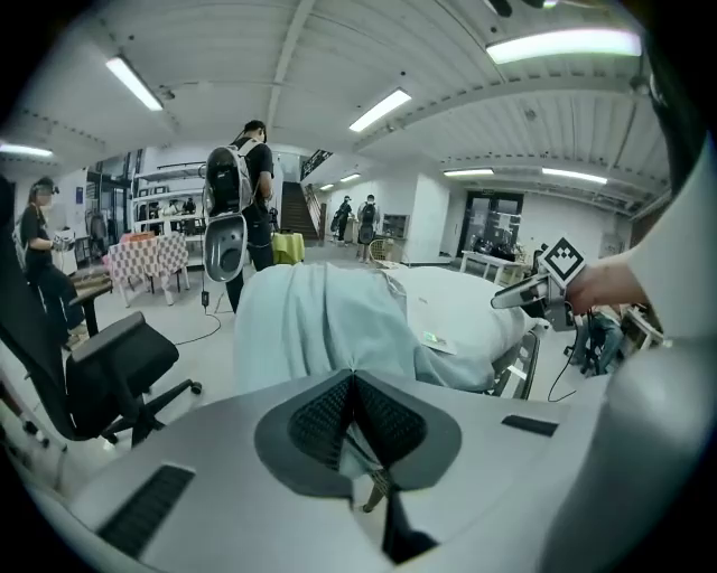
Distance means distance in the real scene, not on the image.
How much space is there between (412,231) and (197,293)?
4458 millimetres

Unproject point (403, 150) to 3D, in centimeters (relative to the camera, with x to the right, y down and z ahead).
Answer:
(116.6, -320.7, 326.0)

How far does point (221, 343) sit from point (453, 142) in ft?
15.506

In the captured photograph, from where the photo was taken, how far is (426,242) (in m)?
4.387

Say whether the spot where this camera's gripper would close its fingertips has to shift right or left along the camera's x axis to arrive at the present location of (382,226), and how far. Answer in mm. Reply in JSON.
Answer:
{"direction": "right", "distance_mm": 809}

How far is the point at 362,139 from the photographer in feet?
10.076

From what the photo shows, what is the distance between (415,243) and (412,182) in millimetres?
1544

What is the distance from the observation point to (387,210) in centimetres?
453.1

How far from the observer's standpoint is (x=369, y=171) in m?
4.949

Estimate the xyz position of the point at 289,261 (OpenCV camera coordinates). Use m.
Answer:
(-0.846, -0.329, 2.122)

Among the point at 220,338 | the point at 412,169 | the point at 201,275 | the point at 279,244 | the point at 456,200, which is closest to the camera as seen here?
the point at 220,338

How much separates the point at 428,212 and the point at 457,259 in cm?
229.3

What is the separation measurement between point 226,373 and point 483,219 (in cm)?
679.1

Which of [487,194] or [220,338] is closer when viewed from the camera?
[220,338]

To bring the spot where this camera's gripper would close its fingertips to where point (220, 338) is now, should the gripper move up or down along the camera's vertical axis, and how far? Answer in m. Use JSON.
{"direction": "down", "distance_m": 0.377}

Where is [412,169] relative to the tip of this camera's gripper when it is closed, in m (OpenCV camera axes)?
(1.457, -2.988, 3.503)

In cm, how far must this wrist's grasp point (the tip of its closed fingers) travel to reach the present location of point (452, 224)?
597.9

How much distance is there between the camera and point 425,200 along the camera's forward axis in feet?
12.743

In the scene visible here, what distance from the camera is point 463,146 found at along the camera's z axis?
249.1cm

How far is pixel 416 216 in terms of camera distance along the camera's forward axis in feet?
12.846

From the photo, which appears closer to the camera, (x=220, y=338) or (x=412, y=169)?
(x=220, y=338)

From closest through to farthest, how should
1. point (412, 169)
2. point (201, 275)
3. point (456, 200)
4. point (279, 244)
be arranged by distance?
point (279, 244)
point (201, 275)
point (412, 169)
point (456, 200)

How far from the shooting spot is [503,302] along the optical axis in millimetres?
259

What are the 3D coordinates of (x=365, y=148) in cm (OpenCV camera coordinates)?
(25.9, -311.8, 317.6)

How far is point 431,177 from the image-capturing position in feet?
12.248

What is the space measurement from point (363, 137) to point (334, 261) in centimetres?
291.7

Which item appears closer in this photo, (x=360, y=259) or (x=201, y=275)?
(x=201, y=275)
